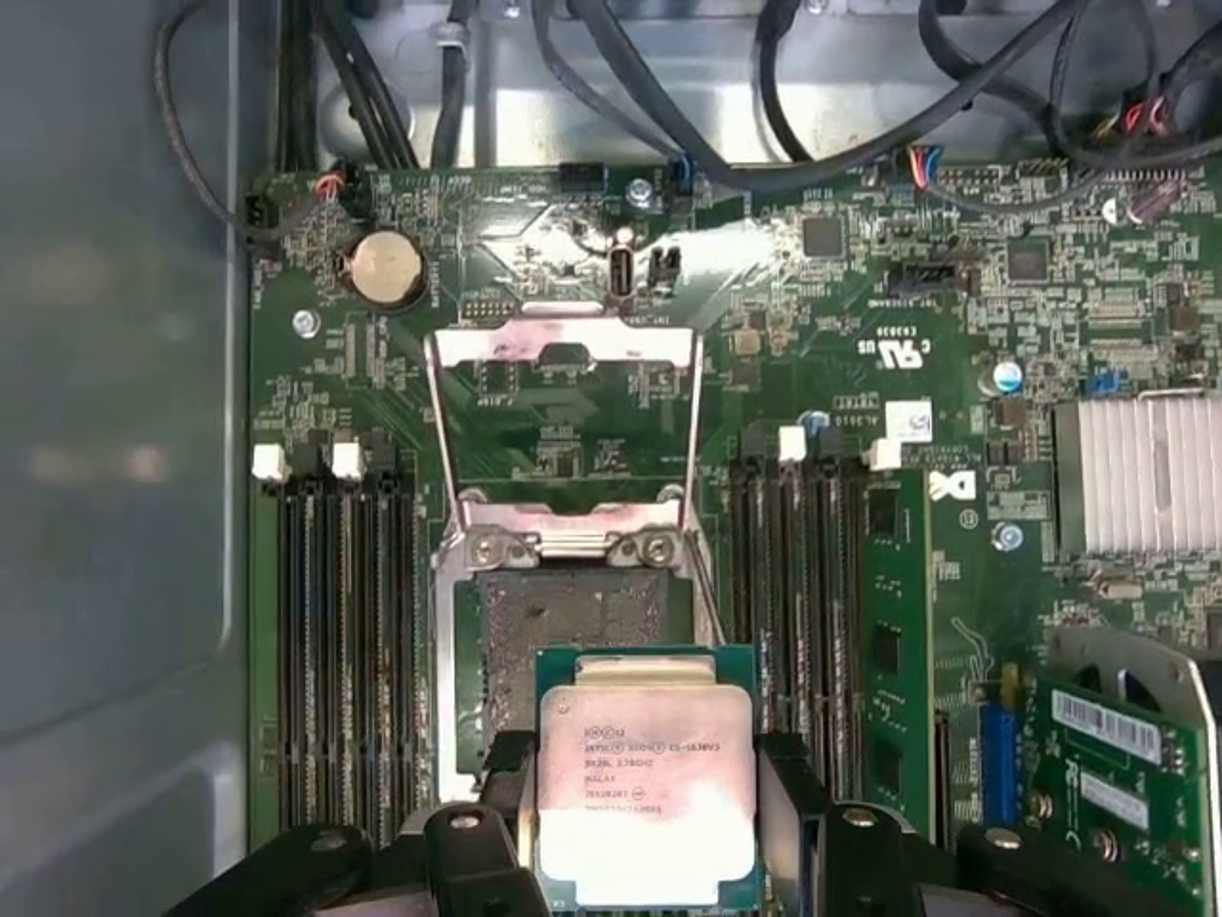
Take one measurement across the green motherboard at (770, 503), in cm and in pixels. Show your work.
Actual span: about 22.4 cm
Edges: (250, 505), (1055, 503)
Span in the image = sqrt((1055 - 250)^2 + (505 - 503)^2) = 805 px
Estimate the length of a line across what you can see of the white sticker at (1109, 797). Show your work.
Actual span: about 1.6 cm
Edges: (1081, 782), (1148, 818)
Span in the image = sqrt((1148 - 1081)^2 + (818 - 782)^2) = 76 px
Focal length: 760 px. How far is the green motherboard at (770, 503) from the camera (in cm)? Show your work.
Depth = focal length * actual span / span in the image = 760 * 22.4 / 805 = 21.1 cm
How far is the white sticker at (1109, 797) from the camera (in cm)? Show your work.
Depth = focal length * actual span / span in the image = 760 * 1.6 / 76 = 16.0 cm
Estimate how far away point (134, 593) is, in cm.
16.4
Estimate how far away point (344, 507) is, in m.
0.208
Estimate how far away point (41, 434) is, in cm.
13.7
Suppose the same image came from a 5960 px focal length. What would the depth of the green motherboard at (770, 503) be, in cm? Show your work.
Depth = focal length * actual span / span in the image = 5960 * 22.4 / 805 = 165.8 cm
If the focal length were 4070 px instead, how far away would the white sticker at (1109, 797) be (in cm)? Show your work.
Depth = focal length * actual span / span in the image = 4070 * 1.6 / 76 = 85.7 cm
